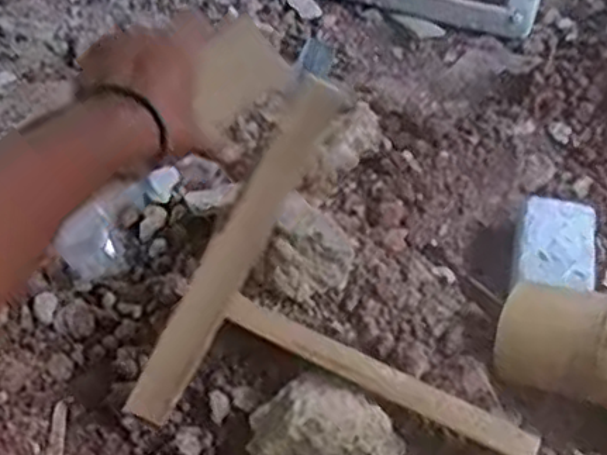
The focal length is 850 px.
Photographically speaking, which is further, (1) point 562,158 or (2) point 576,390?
(1) point 562,158

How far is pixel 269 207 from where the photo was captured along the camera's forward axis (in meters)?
0.675

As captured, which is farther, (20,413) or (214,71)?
(20,413)

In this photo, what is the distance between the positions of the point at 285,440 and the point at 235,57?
0.319 metres

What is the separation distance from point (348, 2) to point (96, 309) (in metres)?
0.589

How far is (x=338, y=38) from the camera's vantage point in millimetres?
1147

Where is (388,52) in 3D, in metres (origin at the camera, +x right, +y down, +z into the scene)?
(0.113, -0.234, 1.135)

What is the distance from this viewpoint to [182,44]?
53.8 centimetres

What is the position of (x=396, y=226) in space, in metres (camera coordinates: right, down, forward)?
(0.093, -0.001, 0.850)

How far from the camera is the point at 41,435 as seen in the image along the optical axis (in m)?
0.749

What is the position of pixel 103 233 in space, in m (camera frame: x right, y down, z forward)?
(-0.199, 0.006, 0.855)

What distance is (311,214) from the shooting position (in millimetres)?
788

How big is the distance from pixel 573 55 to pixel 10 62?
70.8cm

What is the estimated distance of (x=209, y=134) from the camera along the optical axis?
587 millimetres

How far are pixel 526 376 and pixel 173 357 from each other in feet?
0.982

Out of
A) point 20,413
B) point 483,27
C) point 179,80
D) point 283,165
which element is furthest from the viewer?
point 483,27

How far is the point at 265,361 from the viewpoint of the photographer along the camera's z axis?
78.1 centimetres

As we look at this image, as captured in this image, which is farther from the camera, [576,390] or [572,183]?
[572,183]

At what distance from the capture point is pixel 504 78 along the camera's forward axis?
105.8 cm

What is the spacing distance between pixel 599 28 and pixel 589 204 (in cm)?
30.3

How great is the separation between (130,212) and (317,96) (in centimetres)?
30.5

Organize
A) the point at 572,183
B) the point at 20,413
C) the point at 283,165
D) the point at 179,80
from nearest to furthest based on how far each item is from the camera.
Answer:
the point at 179,80
the point at 283,165
the point at 20,413
the point at 572,183

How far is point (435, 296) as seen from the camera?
0.810 m
